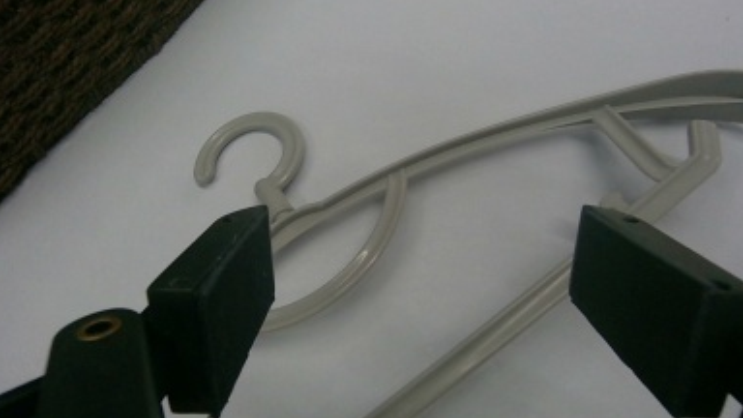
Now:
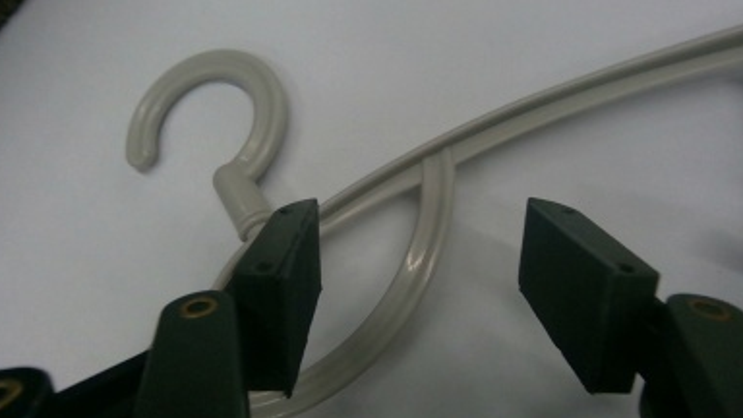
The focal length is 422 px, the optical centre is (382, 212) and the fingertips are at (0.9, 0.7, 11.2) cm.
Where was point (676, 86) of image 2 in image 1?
[541, 139]
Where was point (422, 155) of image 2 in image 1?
[387, 172]
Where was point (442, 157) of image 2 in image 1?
[399, 174]
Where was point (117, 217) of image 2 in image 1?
[182, 216]
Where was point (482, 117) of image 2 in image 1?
[424, 151]
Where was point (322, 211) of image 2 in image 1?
[315, 208]
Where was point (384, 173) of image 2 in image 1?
[363, 183]
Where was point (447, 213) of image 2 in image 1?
[398, 212]
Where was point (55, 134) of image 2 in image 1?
[142, 162]
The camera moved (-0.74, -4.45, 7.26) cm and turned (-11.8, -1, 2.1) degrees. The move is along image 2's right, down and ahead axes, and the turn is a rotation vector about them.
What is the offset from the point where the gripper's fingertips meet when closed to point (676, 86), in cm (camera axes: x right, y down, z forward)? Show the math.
Same point in image 1: (541, 139)
Lens distortion: small
With the camera's turn undone = (541, 139) rotated by (11.8, 1, -2.1) degrees = (555, 37)
Parallax in x = 555 - 676 = -121 px
Pixels from centre = 555 - 382 = 173 px
Depth = (focal length × move right - pixels from centre × move ahead) / parallax = (422 × (-0.74) - 173 × 7.26) / (-121) = (-312.28 - 1255.98) / (-121) = -1568.26 / (-121) = 13.0 cm
Right of the camera = (x - centre x) × depth / focal length = (676 - 382) × 13.0 / 422 = 9.1 cm
Down from the camera = (y - centre y) × depth / focal length = (86 - 212) × 13.0 / 422 = -3.9 cm
From the fingertips = (right, down, depth) - fingertips = (9.1, -3.9, 13.0) - (0.9, 0.7, 11.2) = (8.2, -4.6, 1.8) cm
Is that point where the fingertips would close? no
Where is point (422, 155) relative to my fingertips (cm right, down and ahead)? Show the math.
Same point in image 1: (387, 172)
Lens distortion: small
With the camera's turn undone = (387, 172) rotated by (11.8, 1, -2.1) degrees = (392, 81)
Parallax in y = 81 - 155 = -74 px
Pixels from centre = 81 - 212 = -131 px
Depth = (focal length × move down - pixels from centre × move ahead) / parallax = (422 × (-4.45) - (-131) × 7.26) / (-74) = (-1877.9 - (-951.06)) / (-74) = -926.84 / (-74) = 12.5 cm
Right of the camera = (x - centre x) × depth / focal length = (422 - 382) × 12.5 / 422 = 1.2 cm
Down from the camera = (y - centre y) × depth / focal length = (155 - 212) × 12.5 / 422 = -1.7 cm
From the fingertips = (right, down, depth) - fingertips = (1.2, -1.7, 12.5) - (0.9, 0.7, 11.2) = (0.3, -2.4, 1.3) cm
Is that point where the fingertips would close? no
